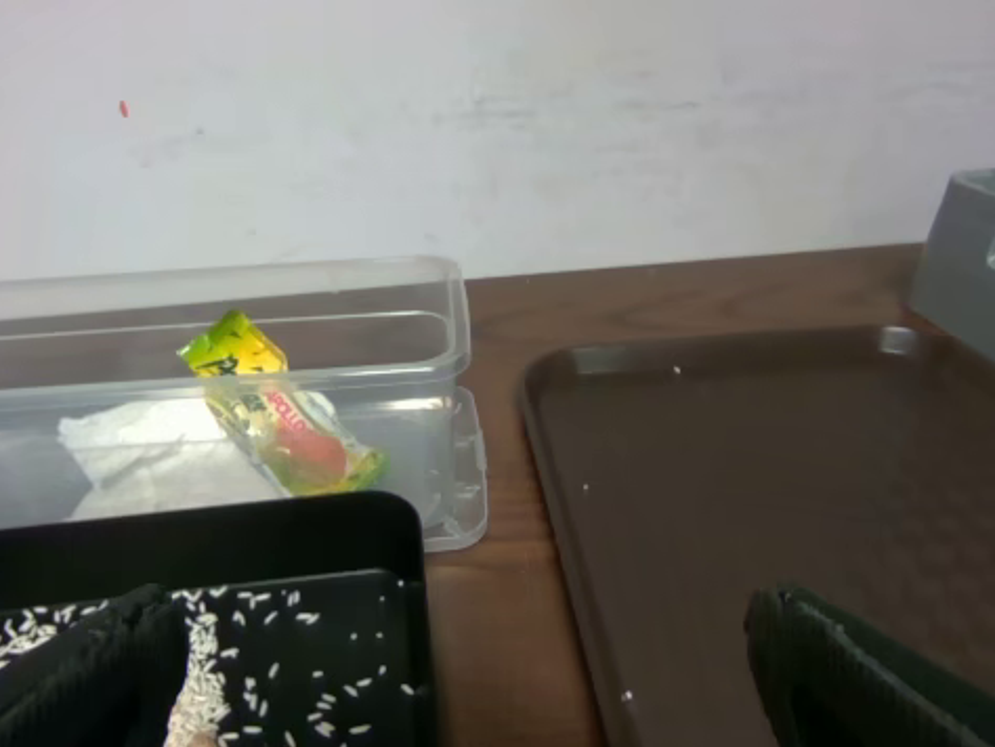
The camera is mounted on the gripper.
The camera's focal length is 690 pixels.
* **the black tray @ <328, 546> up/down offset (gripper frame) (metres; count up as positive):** -0.14
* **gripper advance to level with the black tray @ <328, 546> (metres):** 0.18
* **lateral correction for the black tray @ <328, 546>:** left
